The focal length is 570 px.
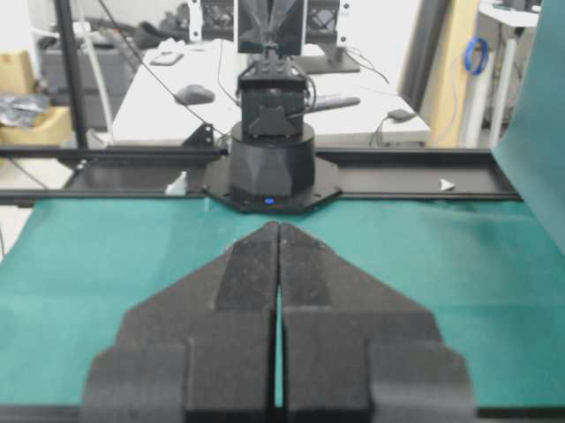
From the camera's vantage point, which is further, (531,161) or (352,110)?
(352,110)

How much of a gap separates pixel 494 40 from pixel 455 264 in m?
2.039

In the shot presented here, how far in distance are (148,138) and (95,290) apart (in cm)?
47.2

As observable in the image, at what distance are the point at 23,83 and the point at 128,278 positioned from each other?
266.2 centimetres

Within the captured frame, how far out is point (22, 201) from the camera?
2.529ft

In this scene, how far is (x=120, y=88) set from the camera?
7.257ft

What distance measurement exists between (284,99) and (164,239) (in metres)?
0.218

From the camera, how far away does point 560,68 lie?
595mm

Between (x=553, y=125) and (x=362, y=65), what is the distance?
0.876 metres

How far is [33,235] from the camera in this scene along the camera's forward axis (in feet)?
2.254

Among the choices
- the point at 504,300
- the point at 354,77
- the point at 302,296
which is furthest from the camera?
the point at 354,77

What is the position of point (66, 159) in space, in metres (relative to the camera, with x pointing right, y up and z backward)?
(-0.330, 0.094, -0.891)

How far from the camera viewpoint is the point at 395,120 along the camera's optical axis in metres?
1.111

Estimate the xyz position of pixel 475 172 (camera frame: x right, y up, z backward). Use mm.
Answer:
(303, 74, -886)

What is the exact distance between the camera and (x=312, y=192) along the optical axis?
76.3 cm

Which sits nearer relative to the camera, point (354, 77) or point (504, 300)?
point (504, 300)

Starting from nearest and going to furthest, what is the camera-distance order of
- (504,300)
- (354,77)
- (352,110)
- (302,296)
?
(302,296) < (504,300) < (352,110) < (354,77)

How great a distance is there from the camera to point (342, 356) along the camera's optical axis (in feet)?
0.271

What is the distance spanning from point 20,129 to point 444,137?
199.4cm

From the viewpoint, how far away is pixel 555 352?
527 millimetres

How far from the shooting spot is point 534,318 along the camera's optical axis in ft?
1.869

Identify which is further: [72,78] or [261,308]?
[72,78]

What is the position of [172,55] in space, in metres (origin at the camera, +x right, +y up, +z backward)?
(-0.278, 0.432, -1.500)
